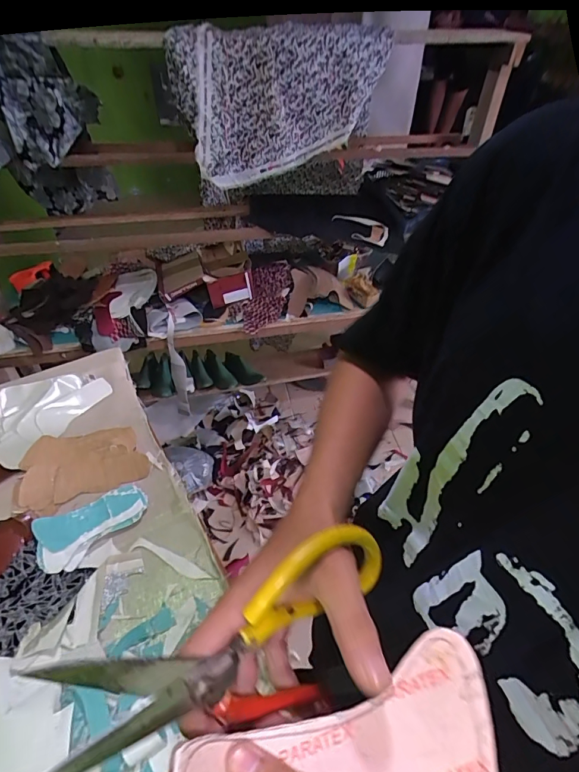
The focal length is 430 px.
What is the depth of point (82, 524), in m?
0.70
